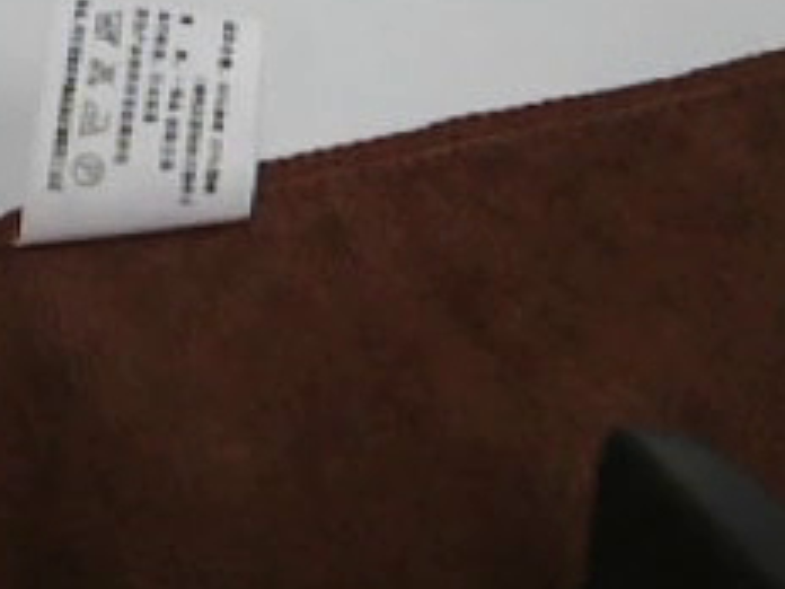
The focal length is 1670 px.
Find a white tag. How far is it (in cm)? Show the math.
Location: (150, 99)
Opposite edges: (137, 231), (144, 5)
Apparent size = sqrt((144 - 137)**2 + (231 - 5)**2) = 226 px
Physical size ~ 2.7 cm
Depth = focal length * physical size / apparent size = 1670 * 2.7 / 226 = 20.0 cm
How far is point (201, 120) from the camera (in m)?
0.198
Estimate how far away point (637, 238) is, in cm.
20.5
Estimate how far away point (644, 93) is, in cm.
21.8
